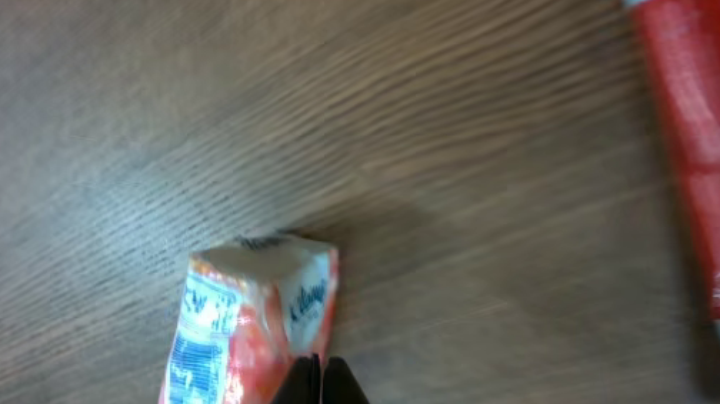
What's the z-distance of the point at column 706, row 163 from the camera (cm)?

12.1 cm.

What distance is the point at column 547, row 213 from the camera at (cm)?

13.9 cm.

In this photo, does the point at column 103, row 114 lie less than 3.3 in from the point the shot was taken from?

No.

